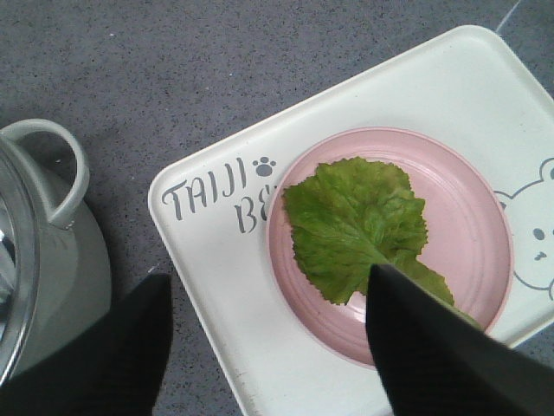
If you read the photo like a line of Hebrew text, does the pot at <54, 263> come after or before the middle?
A. before
B. after
B
With pixel x growing to the right, is the lettuce leaf's x-coordinate larger or smaller than the gripper's in the camera image?
A. larger
B. smaller
A
